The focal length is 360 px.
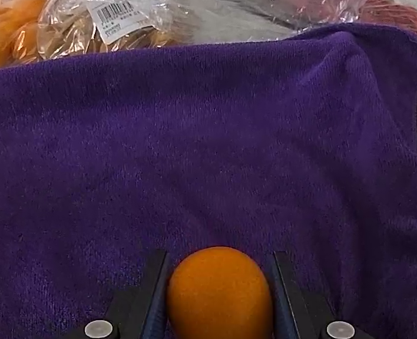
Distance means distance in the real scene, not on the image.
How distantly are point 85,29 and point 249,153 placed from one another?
139mm

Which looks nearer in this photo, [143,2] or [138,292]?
[138,292]

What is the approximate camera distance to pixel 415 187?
0.130m

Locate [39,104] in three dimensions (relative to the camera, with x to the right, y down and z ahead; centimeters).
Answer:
(-9.8, -3.8, 19.1)

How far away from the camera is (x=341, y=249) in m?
0.140

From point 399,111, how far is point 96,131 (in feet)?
0.544

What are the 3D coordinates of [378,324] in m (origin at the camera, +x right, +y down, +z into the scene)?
(0.064, 0.059, 0.117)

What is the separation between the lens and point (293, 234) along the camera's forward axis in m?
0.148

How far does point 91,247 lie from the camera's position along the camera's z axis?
14.7cm

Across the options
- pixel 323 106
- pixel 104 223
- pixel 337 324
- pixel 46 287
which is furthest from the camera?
pixel 323 106

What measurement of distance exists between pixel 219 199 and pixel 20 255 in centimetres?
9.5

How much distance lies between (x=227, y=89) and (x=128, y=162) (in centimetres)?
6.7

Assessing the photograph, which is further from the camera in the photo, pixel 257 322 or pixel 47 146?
pixel 47 146

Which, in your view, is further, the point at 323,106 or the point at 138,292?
the point at 323,106

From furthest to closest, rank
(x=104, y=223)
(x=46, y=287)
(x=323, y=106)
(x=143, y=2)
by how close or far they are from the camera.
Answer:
(x=143, y=2) → (x=323, y=106) → (x=104, y=223) → (x=46, y=287)

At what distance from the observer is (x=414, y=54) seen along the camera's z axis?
7.36 inches

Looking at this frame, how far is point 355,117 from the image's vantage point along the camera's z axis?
16.5 centimetres

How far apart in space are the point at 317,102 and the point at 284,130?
23 millimetres

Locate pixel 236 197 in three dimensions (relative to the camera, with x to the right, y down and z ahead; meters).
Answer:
(0.013, 0.012, 0.163)

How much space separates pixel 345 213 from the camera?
150 mm

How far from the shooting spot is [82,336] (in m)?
0.072

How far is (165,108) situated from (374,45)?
12.7cm

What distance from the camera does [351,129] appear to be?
0.543 feet
